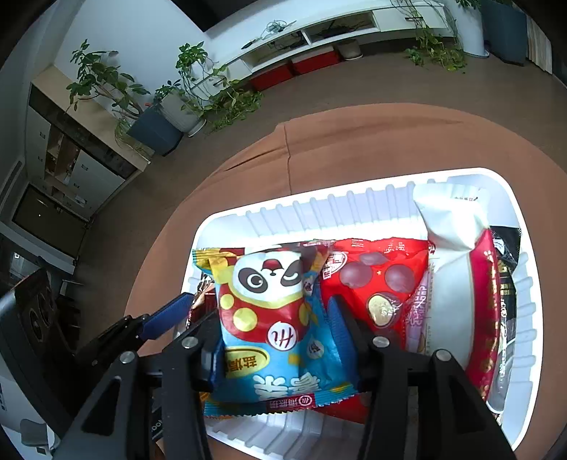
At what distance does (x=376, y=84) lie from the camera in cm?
107.2

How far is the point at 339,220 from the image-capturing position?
19.0 cm

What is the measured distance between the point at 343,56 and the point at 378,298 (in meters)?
1.98

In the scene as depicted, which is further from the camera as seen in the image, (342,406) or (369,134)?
(369,134)

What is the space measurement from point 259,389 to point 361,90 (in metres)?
1.46

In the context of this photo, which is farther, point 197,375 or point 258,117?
point 258,117

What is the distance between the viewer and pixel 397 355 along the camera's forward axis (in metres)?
0.06

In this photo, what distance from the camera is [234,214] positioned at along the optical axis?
0.732 ft

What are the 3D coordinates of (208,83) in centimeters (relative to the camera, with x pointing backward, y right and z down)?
(-149.7, -62.7, -124.7)

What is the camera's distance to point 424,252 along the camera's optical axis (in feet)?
0.35

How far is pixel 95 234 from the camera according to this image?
2.79m

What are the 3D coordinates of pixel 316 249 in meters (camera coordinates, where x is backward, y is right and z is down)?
(-0.121, 0.018, 0.010)

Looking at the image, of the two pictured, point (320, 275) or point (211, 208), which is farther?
point (211, 208)

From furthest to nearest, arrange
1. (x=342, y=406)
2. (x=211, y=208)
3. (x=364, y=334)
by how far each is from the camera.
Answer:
(x=211, y=208) > (x=342, y=406) > (x=364, y=334)

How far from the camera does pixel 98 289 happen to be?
6.239ft

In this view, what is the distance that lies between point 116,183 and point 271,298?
374.3 centimetres

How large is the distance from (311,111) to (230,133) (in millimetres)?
679

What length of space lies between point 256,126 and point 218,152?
13.44 inches

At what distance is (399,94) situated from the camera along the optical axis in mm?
945

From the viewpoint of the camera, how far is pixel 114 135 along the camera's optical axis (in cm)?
199.5

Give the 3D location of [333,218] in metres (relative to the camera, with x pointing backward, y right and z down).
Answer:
(-0.191, 0.044, -0.010)

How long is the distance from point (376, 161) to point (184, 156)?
2.02 metres

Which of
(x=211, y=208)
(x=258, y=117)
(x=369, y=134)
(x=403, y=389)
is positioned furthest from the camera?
(x=258, y=117)
